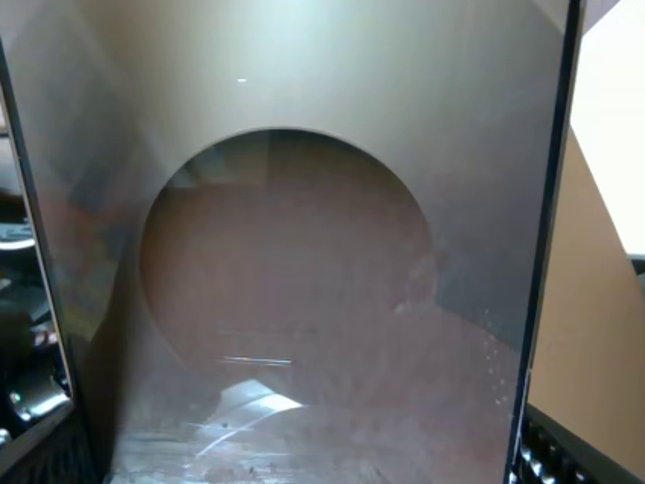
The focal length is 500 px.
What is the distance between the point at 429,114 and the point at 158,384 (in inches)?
2.48

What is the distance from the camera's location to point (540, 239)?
0.247ft

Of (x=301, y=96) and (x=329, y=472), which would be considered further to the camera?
(x=329, y=472)

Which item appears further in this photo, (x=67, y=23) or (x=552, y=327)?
(x=552, y=327)

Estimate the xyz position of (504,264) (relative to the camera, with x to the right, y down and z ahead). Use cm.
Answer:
(2.8, 0.3, 7.7)

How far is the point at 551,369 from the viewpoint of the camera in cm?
84.6

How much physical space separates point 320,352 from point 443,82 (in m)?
0.046

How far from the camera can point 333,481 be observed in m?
0.092

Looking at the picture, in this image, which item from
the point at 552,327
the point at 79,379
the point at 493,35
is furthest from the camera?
the point at 552,327

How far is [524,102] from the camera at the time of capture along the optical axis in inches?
2.70

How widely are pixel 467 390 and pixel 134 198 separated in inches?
2.47

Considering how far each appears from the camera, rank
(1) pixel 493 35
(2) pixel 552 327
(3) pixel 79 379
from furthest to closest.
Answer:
(2) pixel 552 327 > (3) pixel 79 379 > (1) pixel 493 35

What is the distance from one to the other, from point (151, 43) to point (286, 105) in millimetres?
20

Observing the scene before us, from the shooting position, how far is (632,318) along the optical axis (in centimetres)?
83.9

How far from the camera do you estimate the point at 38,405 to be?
14.36 inches

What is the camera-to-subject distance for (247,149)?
0.235 ft

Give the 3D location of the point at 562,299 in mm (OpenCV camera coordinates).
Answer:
(411, 98, 851)

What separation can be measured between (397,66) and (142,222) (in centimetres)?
4.4

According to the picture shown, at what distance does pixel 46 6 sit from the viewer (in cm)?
6.5

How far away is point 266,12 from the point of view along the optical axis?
65 mm

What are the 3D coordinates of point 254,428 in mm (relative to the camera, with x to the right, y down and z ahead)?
(-12, 34, 88)
